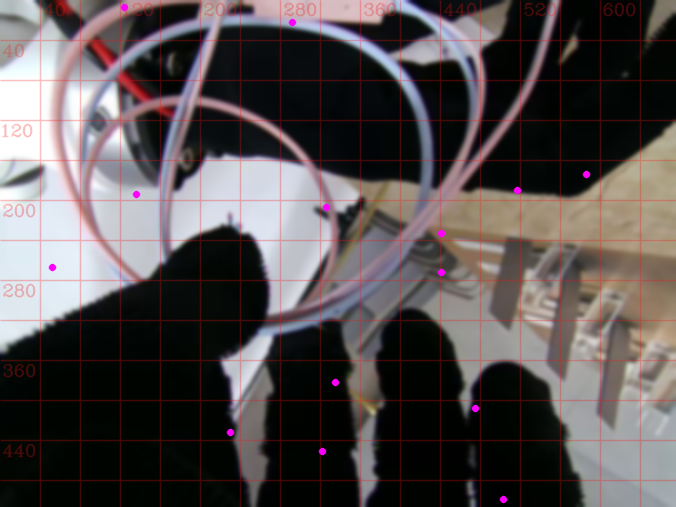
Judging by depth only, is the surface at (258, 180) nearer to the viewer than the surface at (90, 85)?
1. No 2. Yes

1

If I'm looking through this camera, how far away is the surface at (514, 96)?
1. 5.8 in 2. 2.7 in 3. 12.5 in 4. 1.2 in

1

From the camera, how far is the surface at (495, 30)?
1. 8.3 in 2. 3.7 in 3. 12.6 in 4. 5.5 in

3

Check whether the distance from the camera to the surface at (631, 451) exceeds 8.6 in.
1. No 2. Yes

2

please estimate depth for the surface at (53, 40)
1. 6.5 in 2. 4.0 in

1

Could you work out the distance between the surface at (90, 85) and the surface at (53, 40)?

0.7 in.

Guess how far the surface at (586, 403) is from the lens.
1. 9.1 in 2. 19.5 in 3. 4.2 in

2

